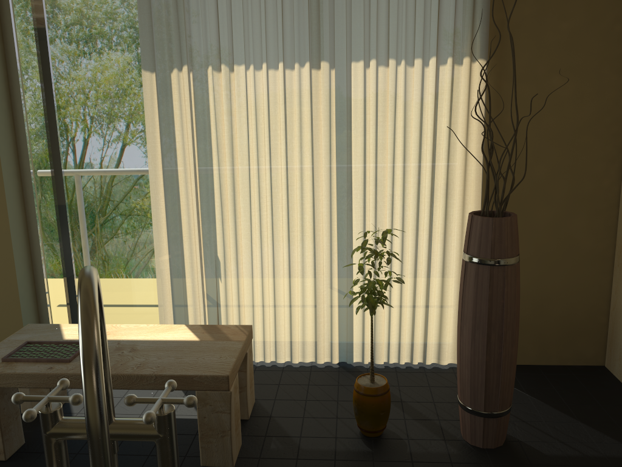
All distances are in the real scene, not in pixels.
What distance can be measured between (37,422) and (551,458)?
7.43ft

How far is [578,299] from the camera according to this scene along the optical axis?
2876 mm

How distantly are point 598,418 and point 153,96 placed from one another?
2.64 metres

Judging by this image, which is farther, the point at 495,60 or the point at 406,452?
the point at 495,60

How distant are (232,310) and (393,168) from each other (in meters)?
1.17

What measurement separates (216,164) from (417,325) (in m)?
1.38

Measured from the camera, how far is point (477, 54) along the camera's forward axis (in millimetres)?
2633

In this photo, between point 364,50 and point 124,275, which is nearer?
point 364,50

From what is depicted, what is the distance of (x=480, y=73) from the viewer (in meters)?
2.08

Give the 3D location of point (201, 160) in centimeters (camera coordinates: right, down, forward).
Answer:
(-57, -34, 284)

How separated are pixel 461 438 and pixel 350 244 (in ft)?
3.51

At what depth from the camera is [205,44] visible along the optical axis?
8.90 feet

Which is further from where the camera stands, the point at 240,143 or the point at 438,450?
the point at 240,143

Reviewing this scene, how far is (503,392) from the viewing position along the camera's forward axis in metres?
2.17

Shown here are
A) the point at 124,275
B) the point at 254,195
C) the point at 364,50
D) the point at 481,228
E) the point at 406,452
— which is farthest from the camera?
the point at 124,275

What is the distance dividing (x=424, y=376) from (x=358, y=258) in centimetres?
72

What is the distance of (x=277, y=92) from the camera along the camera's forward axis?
2730mm

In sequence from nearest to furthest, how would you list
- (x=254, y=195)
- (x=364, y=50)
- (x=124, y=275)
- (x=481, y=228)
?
(x=481, y=228)
(x=364, y=50)
(x=254, y=195)
(x=124, y=275)

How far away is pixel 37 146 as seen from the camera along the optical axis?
3.10 m

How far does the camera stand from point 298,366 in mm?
3008

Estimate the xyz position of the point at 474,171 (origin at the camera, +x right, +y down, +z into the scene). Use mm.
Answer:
(835, -273, 2748)

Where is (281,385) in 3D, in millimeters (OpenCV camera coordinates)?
(-153, 834, 2802)

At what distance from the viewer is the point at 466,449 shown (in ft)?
7.33
